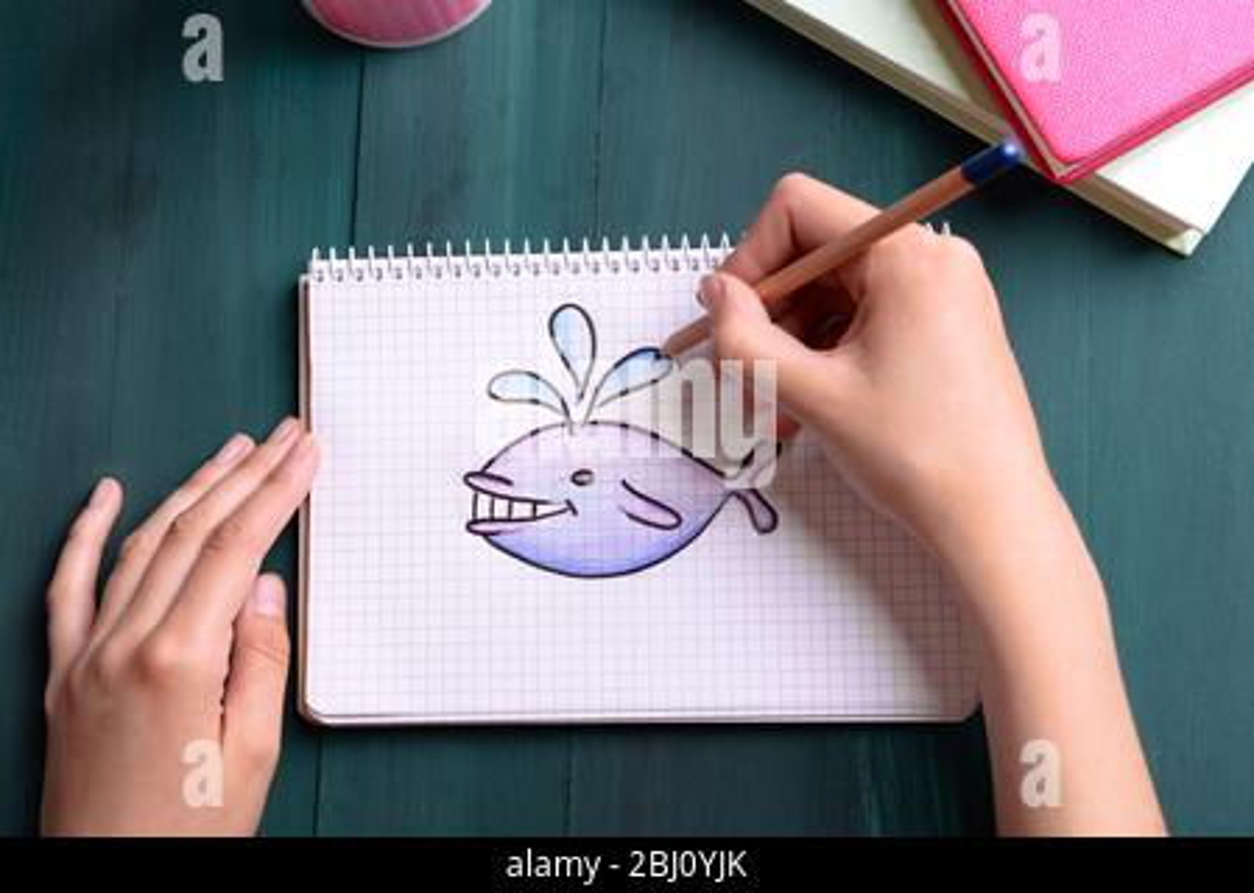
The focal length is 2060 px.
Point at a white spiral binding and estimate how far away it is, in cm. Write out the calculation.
Pixel: (518, 263)
Edge pixels: (311, 269), (730, 246)
Size in pixels = √((730 − 311)² + (269 − 246)²) = 420 px
Real size ≈ 13.8 cm
Distance = focal length × real size / size in pixels = 2060 × 13.8 / 420 = 67.7 cm
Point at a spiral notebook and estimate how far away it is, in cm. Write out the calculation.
Pixel: (579, 514)
Edge pixels: (305, 380), (970, 710)
Size in pixels = √((970 − 305)² + (710 − 380)²) = 742 px
Real size ≈ 24.0 cm
Distance = focal length × real size / size in pixels = 2060 × 24.0 / 742 = 66.6 cm
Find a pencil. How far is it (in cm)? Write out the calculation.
Pixel: (864, 235)
Edge pixels: (666, 353), (1020, 149)
Size in pixels = √((1020 − 666)² + (353 − 149)²) = 409 px
Real size ≈ 11.5 cm
Distance = focal length × real size / size in pixels = 2060 × 11.5 / 409 = 57.9 cm
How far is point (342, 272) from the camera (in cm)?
68.4
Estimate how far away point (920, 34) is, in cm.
67.2
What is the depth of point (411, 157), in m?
0.697
